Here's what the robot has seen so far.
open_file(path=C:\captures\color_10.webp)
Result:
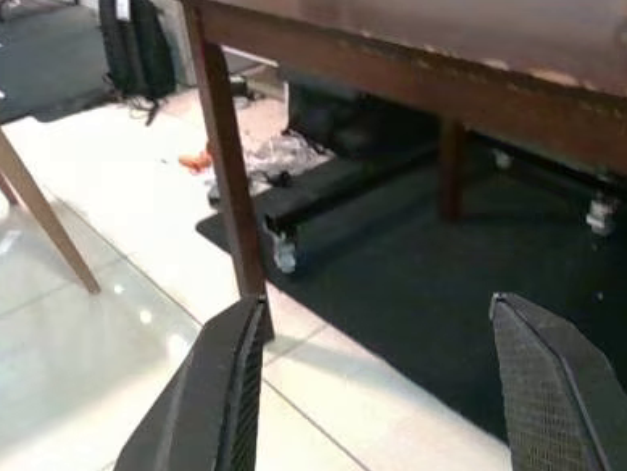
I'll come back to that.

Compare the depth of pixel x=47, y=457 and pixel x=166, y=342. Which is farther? pixel x=166, y=342
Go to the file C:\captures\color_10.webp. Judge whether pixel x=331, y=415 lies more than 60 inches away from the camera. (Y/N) N.
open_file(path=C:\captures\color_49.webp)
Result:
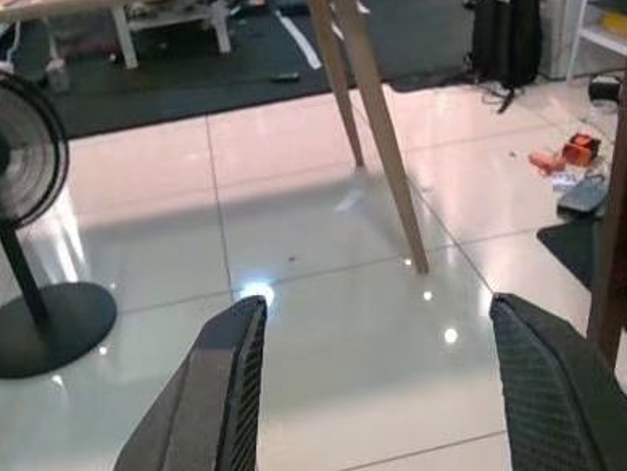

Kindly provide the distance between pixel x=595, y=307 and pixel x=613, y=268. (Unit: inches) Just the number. 3.3
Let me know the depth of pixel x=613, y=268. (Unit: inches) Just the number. 39.0
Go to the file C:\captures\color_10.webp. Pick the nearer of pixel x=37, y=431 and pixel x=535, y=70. pixel x=535, y=70
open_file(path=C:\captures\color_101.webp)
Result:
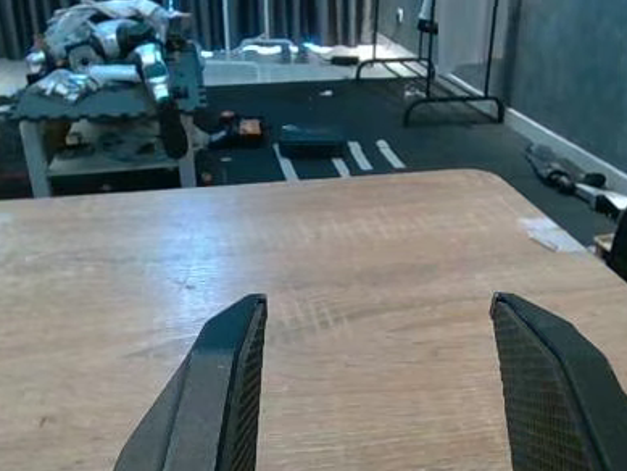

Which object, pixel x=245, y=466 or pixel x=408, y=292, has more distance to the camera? pixel x=408, y=292
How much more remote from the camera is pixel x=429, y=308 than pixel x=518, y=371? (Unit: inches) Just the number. 10.0
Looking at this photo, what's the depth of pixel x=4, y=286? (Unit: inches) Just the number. 14.7
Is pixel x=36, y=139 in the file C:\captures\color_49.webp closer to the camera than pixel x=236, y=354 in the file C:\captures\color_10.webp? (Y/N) N.
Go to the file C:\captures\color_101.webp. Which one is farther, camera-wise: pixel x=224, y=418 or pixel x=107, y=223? pixel x=107, y=223
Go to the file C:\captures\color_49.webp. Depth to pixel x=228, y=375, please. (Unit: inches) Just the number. 3.2
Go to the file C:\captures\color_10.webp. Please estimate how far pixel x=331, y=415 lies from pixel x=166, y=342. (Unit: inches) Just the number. 14.6
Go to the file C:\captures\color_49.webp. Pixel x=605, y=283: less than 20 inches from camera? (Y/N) N.
